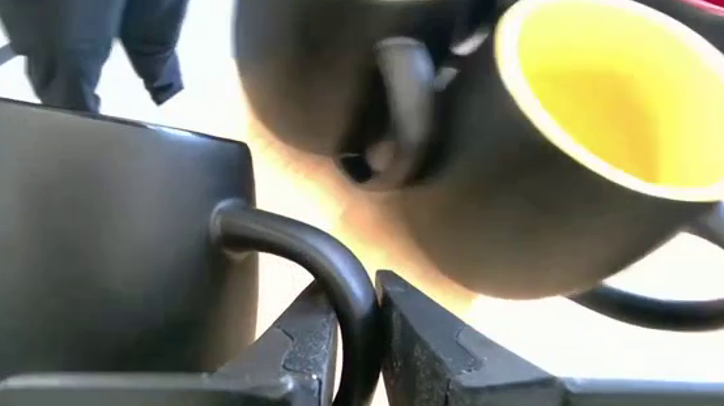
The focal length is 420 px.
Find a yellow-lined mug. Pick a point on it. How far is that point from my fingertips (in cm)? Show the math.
Where the fingertips would meet: at (352, 287), depth ≈ 11.0 cm
Yellow-lined mug: at (575, 170), depth ≈ 12.2 cm
Forward = object depth - fingertip depth = 12.2 - 11.0 = 1.2 cm
Right of the fingertips ≈ 6.6 cm
Down from the fingertips ≈ -3.2 cm
Straight-line distance = √(forward² + right² + down²) = √(1.2² + 6.6² + (-3.2)²) = 7.4 cm
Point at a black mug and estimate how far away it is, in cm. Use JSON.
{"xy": [81, 227], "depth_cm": 7.7}
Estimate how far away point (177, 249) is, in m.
0.086
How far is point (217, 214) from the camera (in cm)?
9.1
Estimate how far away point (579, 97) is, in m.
0.174
